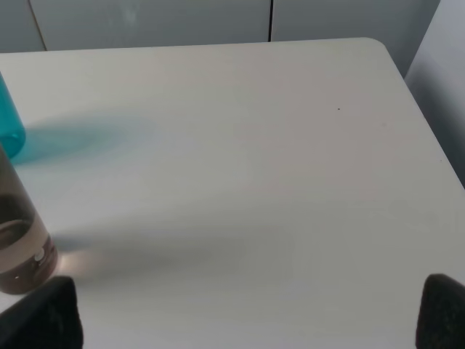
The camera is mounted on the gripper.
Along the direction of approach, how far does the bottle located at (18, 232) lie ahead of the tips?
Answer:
0.202 metres.
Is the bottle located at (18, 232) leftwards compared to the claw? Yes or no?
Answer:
Yes.
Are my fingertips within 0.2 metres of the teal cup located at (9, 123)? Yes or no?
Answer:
No.
